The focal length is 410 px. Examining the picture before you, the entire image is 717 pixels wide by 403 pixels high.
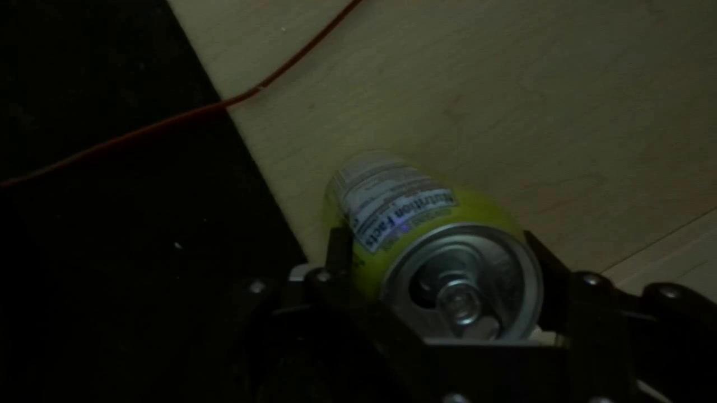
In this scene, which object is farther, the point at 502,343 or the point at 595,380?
the point at 502,343

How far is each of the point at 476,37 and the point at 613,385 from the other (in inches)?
7.91

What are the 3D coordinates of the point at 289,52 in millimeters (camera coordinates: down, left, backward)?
(-79, 36, -214)

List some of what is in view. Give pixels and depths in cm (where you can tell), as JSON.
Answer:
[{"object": "red cable", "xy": [241, 97]}, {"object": "printed label", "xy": [394, 204], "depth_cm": 14.5}, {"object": "black mat", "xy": [112, 246], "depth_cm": 22.4}, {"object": "yellow can", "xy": [431, 223], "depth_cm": 13.3}, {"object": "counter", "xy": [503, 112], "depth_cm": 24.5}]

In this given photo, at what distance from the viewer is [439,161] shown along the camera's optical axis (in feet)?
0.809

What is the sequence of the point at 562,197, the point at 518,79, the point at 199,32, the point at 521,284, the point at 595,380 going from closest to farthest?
the point at 595,380 → the point at 521,284 → the point at 199,32 → the point at 518,79 → the point at 562,197

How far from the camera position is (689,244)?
29.9cm

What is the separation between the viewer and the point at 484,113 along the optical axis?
0.243 meters

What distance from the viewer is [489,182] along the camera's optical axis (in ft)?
0.842

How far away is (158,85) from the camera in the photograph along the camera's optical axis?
0.207 meters

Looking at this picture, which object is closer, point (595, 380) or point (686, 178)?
point (595, 380)

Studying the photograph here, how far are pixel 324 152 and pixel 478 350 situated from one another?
0.522 feet

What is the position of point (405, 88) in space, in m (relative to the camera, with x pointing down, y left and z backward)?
(-0.065, -0.026, -0.230)

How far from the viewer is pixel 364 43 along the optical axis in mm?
219

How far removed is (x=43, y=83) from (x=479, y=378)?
0.752 feet

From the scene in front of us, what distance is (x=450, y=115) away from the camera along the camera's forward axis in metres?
0.239

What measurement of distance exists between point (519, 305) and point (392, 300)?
44mm

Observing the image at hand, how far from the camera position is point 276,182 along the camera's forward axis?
0.232 m
